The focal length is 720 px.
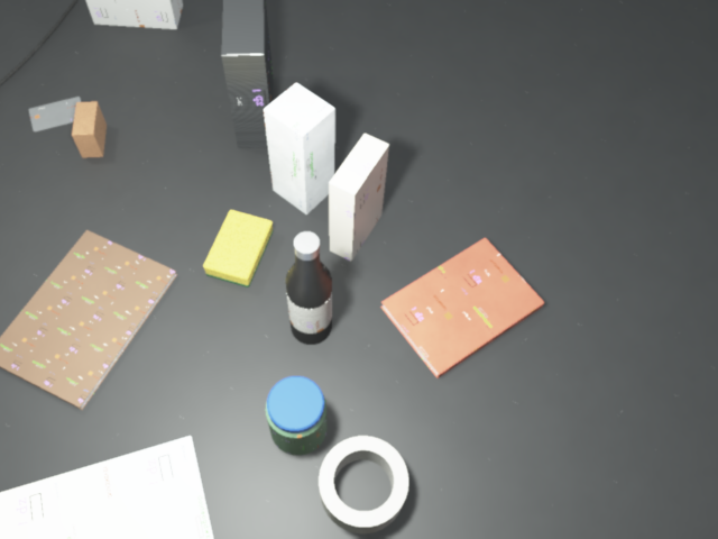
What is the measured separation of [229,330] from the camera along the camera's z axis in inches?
41.18

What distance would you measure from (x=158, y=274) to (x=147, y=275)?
16 mm

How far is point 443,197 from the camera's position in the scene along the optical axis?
1175 millimetres

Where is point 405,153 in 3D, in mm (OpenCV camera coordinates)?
(78, -195, 1217)

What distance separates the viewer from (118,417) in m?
0.98

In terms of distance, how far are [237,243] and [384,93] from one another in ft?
1.33

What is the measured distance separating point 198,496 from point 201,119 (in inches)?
24.87

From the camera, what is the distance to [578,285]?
1102 millimetres

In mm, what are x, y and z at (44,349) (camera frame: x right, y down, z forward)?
(-439, 112, 1010)

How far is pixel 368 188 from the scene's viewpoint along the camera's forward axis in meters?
1.00

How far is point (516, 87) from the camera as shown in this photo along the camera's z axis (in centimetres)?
130.0

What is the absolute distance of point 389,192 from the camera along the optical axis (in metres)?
1.18

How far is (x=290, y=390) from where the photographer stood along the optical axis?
2.928 ft

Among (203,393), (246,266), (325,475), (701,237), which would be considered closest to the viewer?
(325,475)

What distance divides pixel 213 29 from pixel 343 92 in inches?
11.21

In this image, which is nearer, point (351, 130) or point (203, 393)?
point (203, 393)

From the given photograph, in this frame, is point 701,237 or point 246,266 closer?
point 246,266

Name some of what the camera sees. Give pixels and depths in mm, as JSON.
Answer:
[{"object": "jar", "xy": [296, 416], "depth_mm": 877}, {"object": "sponge", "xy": [238, 248], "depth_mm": 1081}, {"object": "book", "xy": [461, 307], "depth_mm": 1059}, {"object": "box", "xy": [89, 129], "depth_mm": 1145}]
